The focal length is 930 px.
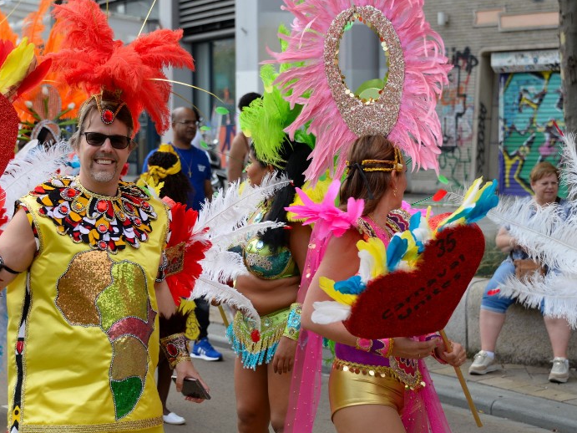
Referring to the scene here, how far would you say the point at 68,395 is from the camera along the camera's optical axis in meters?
3.18

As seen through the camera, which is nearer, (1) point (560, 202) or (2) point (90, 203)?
(2) point (90, 203)

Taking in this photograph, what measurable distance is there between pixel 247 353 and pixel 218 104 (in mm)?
15838

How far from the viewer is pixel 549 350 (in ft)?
23.1

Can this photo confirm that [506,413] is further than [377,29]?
Yes

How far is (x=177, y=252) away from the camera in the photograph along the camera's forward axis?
3.64 m

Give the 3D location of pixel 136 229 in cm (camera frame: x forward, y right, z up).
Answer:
(338, -55, -5)

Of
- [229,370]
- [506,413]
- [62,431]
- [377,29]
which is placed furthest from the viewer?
[229,370]

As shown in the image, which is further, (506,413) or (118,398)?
(506,413)

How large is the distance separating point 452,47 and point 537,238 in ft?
44.2

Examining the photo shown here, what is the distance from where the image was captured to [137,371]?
3270 mm

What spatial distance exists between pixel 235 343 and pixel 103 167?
1.24m

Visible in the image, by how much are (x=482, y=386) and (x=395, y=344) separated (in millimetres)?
3920

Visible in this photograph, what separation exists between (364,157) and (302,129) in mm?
1065

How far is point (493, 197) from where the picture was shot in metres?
2.97

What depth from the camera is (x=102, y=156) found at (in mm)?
3347

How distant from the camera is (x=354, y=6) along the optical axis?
3716mm

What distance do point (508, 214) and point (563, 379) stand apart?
140 inches

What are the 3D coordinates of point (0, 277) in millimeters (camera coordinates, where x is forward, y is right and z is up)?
(3140, -961, -201)

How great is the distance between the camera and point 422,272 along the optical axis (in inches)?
109

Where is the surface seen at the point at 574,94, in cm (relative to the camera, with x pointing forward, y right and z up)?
(746, 232, 99)

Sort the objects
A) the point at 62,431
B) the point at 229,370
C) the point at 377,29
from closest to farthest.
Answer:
1. the point at 62,431
2. the point at 377,29
3. the point at 229,370

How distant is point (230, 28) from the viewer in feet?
66.4
